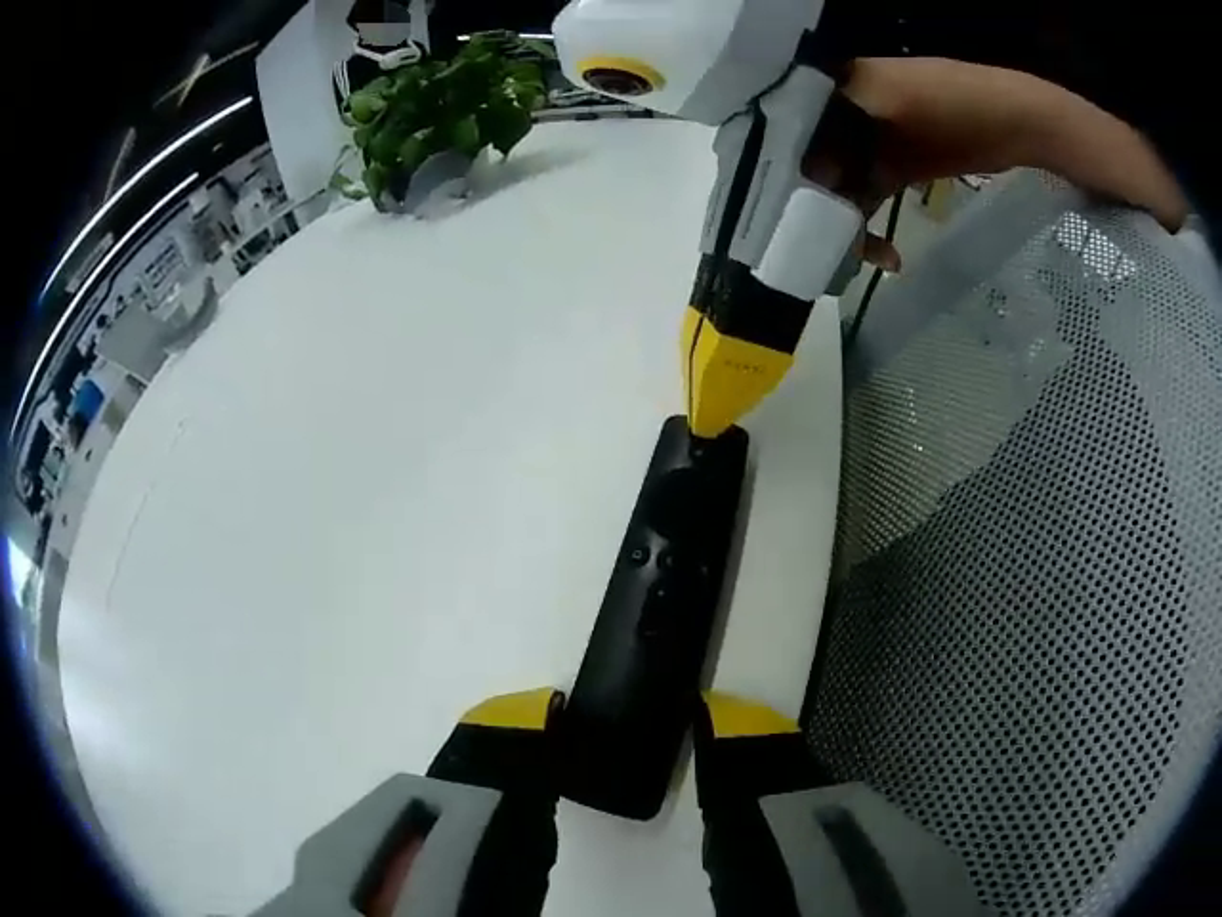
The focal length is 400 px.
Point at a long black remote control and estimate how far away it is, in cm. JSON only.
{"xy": [625, 717], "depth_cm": 10.0}
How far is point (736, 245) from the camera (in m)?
0.10
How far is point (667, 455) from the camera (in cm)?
16.1
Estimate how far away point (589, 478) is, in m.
0.17
